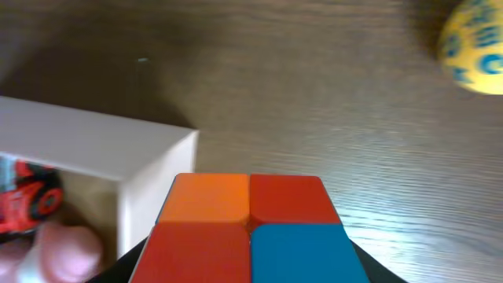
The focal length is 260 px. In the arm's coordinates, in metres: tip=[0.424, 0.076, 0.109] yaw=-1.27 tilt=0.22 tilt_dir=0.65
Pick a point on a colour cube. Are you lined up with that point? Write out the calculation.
Colour cube: pixel (248, 229)
Spot straight below the gripper: (260, 151)
Gap right in the image ≈ 0.002 m
Gap up in the image ≈ 0.017 m, after correcting for the viewing angle (in raw pixels, the point is below the landing spot)
Image right, in the arm's axes = (cos(yaw), sin(yaw)) = (cos(-1.27), sin(-1.27)) = (0.296, -0.955)
Image up, in the arm's axes = (-sin(yaw), cos(yaw)) = (0.955, 0.296)
Move = gap right × image right + gap up × image up = 0.002 × (0.296, -0.955) + 0.017 × (0.955, 0.296) = (0.017, 0.003) m
Goal = tip + move = (0.424, 0.076) + (0.017, 0.003) = (0.441, 0.079) m
Length of the move = √(0.017² + 0.003²) = 0.017 m
Lined up (within 0.02 m)? 0.017 < 0.02, so yes
